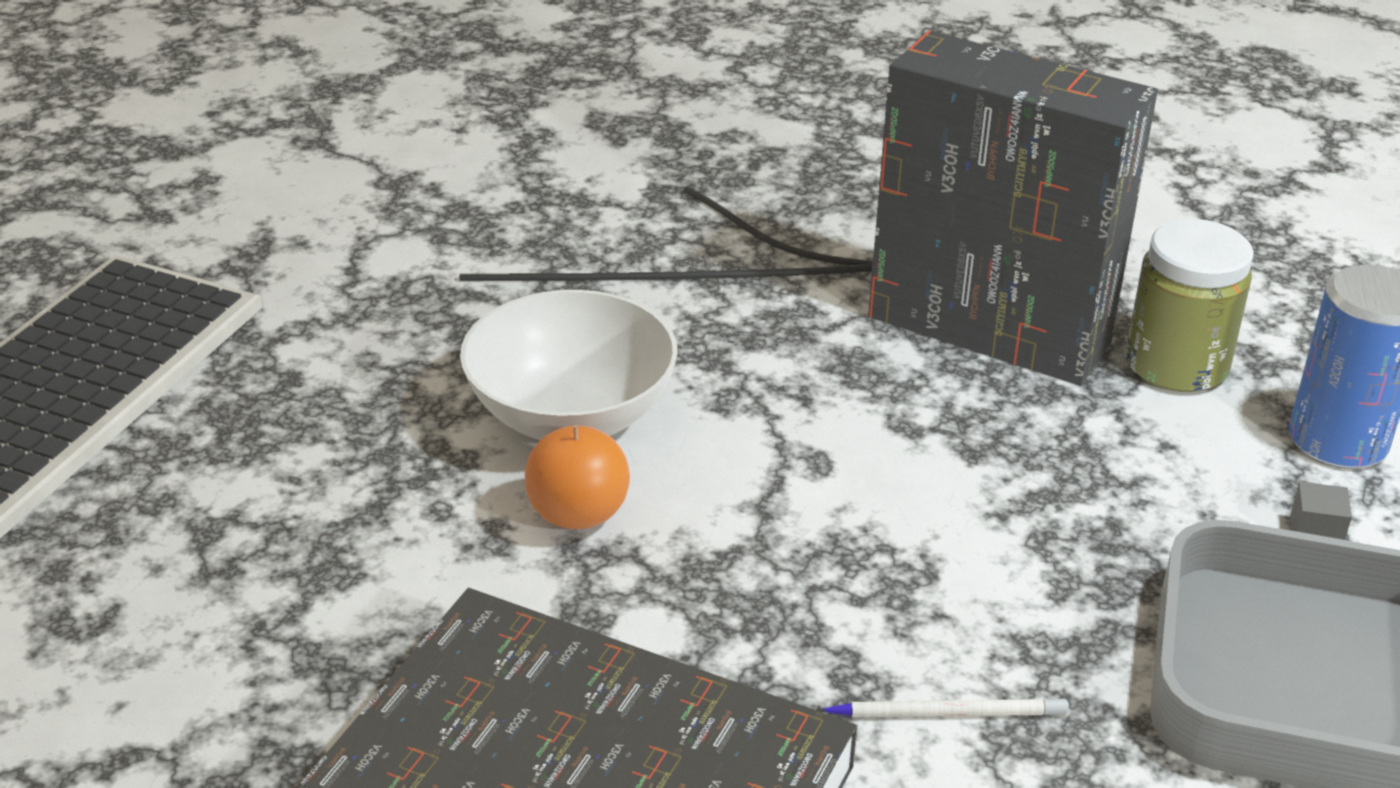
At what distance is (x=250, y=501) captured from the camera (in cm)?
115.4

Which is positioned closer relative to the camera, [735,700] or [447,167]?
[735,700]

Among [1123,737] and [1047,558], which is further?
[1047,558]

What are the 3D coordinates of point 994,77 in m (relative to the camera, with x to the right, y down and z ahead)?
(0.194, -0.208, 1.195)

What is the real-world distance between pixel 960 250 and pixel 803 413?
15.8cm

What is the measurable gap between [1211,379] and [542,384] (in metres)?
0.46

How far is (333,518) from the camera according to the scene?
3.747ft

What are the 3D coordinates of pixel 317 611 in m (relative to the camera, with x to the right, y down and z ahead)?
(-0.226, 0.129, 1.075)

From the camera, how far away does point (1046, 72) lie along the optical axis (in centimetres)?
120.2

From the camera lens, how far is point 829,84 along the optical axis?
63.96 inches

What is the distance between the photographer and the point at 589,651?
100.4 centimetres

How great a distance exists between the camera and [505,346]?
124.5 centimetres

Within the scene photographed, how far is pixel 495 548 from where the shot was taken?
112.2 centimetres

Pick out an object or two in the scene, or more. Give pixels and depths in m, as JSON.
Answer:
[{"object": "box", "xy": [1007, 202], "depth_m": 1.217}, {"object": "book", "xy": [573, 716], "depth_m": 0.965}]

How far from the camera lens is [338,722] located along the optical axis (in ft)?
3.30

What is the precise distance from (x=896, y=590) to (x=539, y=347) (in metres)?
0.32

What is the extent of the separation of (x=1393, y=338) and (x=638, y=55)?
0.78 meters
